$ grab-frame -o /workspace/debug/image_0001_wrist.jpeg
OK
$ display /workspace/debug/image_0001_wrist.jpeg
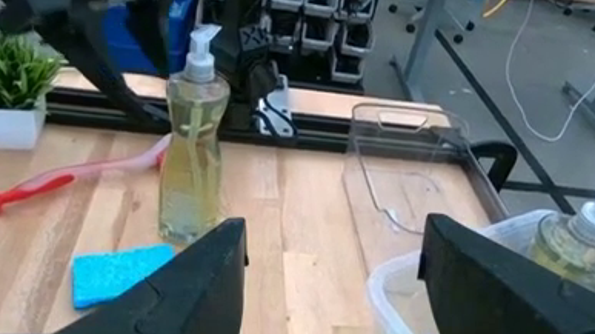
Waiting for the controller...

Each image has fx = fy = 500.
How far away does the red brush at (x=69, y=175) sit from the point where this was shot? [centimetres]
Depth: 60.7 centimeters.
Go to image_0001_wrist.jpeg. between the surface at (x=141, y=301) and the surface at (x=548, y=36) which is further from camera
The surface at (x=548, y=36), it's more distant.
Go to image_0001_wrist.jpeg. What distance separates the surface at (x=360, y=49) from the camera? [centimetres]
That's 245.2 centimeters.
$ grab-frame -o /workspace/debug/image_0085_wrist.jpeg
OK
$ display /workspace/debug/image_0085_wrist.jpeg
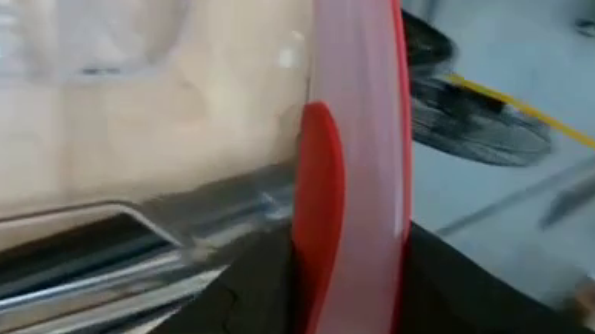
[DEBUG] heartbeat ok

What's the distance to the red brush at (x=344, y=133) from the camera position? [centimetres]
7.9 centimeters from the camera.
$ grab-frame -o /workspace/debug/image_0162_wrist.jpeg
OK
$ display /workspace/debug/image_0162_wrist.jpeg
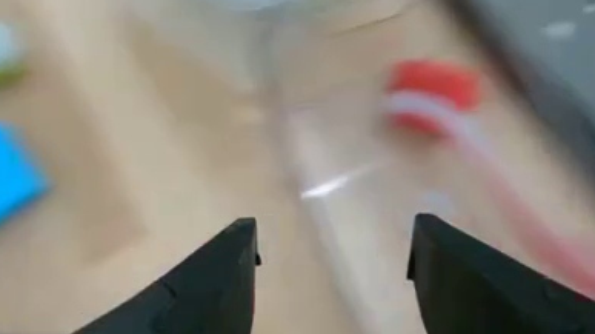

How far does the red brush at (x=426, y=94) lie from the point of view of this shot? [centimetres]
Approximately 35.7 centimeters.
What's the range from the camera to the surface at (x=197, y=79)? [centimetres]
Roughly 38.7 centimeters.
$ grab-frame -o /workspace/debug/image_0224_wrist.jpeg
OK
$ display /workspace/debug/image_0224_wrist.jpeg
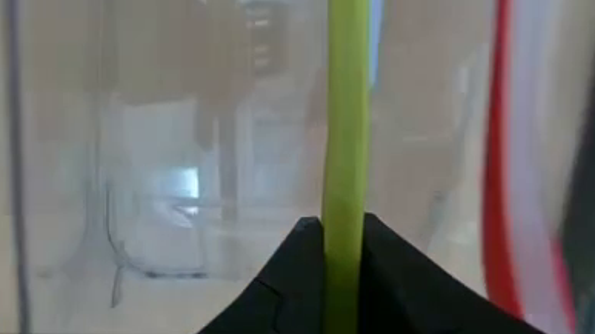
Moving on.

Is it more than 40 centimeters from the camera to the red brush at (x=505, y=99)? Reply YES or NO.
NO
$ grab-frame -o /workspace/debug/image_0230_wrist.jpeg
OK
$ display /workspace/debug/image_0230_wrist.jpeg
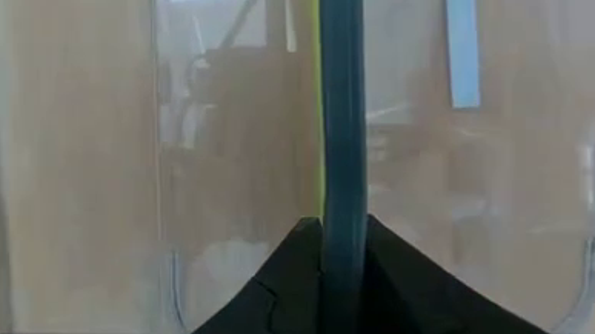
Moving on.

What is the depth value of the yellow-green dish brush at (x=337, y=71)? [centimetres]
About 7.9 centimeters from the camera.
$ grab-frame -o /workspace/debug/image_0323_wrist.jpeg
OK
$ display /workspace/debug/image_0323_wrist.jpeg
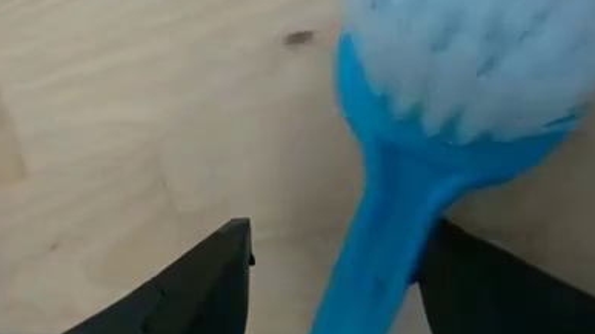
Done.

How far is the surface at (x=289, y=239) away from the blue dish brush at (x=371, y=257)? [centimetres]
I get 3.1 centimeters.
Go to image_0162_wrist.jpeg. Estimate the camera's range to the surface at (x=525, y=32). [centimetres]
Depth: 42.1 centimeters.
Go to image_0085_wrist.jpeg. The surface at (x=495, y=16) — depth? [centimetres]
Depth: 189.3 centimeters.
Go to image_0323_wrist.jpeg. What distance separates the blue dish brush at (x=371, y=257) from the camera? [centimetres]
I'd say 10.0 centimeters.
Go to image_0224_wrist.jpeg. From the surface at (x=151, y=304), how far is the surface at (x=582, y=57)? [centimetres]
Around 21.8 centimeters.
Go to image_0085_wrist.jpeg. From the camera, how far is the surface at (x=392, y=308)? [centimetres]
Somewhere near 8.6 centimeters.
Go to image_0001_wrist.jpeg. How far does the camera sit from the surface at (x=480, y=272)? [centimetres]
It's about 8.0 centimeters away.
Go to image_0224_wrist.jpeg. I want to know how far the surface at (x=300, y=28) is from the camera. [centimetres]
18.4 centimeters.
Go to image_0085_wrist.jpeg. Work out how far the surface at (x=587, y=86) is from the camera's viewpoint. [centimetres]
Depth: 278.8 centimeters.
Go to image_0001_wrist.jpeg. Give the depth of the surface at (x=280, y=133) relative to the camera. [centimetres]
Approximately 75.5 centimeters.
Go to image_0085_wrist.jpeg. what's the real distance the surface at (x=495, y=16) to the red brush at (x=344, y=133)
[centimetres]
Around 204.4 centimeters, point to point.
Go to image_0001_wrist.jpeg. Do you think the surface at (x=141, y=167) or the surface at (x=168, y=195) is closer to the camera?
That's the surface at (x=168, y=195).
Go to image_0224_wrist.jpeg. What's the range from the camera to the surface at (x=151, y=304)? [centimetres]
20.7 centimeters or so.
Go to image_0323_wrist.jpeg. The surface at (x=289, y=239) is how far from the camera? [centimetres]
It's roughly 12.6 centimeters from the lens.
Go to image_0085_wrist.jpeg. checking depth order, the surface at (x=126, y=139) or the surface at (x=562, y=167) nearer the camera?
Looks like the surface at (x=126, y=139).
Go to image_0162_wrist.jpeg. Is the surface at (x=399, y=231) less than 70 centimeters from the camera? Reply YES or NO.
YES
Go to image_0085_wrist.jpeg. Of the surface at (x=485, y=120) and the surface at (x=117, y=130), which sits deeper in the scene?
It would be the surface at (x=485, y=120).
